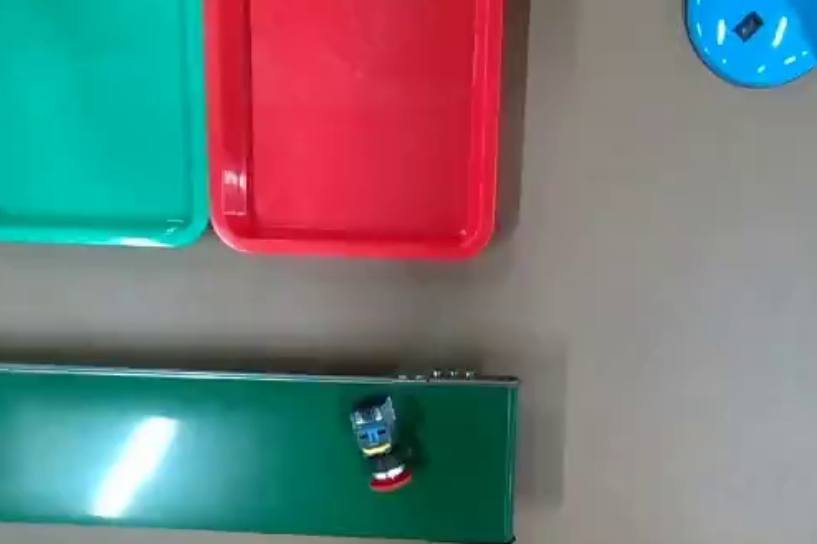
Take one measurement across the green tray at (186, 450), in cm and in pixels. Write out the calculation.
Real size ≈ 14.9 cm
Opposite edges: (229, 530), (233, 375)
Size in the image = √((233 - 229)² + (530 - 375)²) = 155 px
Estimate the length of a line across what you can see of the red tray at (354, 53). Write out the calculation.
Real size ≈ 26.0 cm
Opposite edges: (209, 101), (498, 101)
Size in the image = 498 - 209 = 289 px
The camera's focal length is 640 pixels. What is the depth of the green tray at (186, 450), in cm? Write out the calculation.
Distance = focal length × real size / size in the image = 640 × 14.9 / 155 = 61.5 cm
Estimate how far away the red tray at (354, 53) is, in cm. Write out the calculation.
Distance = focal length × real size / size in the image = 640 × 26.0 / 289 = 57.6 cm
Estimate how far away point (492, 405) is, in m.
0.573
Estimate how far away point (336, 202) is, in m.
0.612
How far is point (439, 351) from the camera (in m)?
0.637
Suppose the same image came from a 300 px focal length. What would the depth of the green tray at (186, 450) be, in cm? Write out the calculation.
Distance = focal length × real size / size in the image = 300 × 14.9 / 155 = 28.8 cm
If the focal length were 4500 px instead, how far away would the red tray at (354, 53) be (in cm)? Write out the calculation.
Distance = focal length × real size / size in the image = 4500 × 26.0 / 289 = 404.8 cm
